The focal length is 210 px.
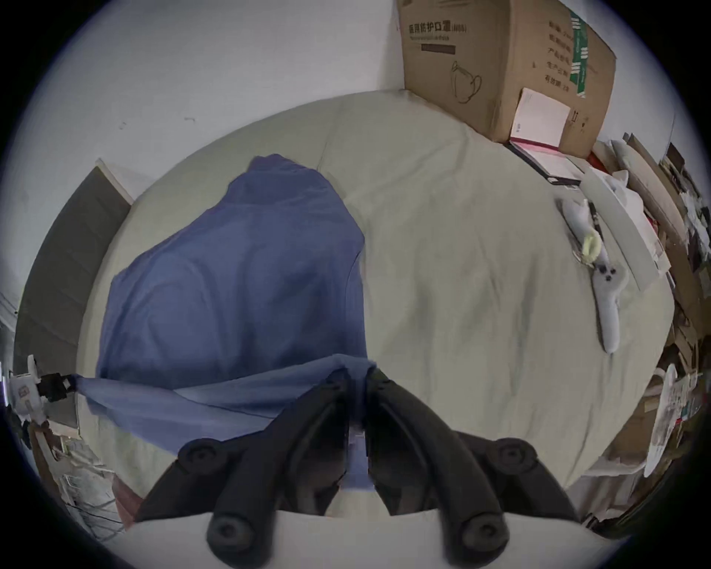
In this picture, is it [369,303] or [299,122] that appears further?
[299,122]

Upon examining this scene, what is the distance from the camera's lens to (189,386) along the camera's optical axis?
17.9 cm

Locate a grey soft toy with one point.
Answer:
(603,285)

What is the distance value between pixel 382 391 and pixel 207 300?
9.87 inches

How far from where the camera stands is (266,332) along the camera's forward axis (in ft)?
0.651

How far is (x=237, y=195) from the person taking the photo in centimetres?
32.0

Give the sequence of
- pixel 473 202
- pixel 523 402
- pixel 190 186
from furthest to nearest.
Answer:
pixel 190 186, pixel 473 202, pixel 523 402

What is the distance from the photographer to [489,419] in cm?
13.6

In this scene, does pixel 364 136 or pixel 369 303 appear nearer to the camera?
pixel 369 303

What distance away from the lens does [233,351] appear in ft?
0.633

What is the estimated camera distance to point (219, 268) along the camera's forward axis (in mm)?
250

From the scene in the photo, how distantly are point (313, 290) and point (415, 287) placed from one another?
0.103 metres

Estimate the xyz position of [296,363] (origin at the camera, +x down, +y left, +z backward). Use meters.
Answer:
(0.072, 0.053, -0.178)

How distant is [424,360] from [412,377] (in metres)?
0.017

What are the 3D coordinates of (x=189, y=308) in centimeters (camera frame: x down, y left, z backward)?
(3.2, 22.9, -23.1)

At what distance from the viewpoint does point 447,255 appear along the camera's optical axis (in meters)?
0.215

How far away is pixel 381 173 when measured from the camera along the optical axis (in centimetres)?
29.7

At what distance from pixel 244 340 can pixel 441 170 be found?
362 millimetres
